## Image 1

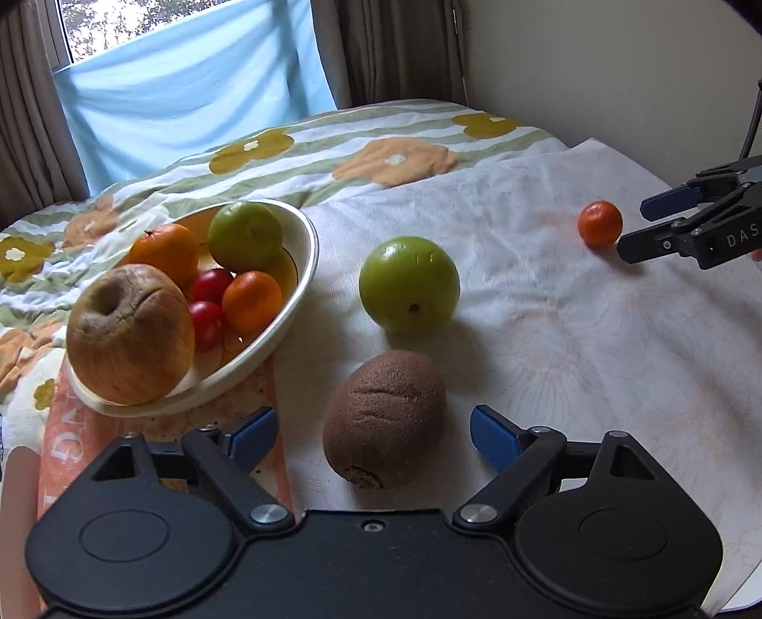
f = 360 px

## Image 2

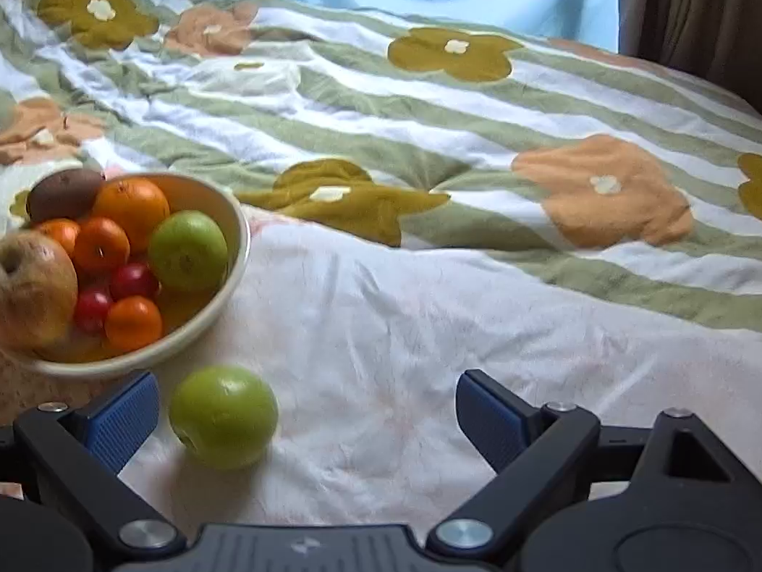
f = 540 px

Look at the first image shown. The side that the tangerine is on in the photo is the left.
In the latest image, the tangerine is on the left.
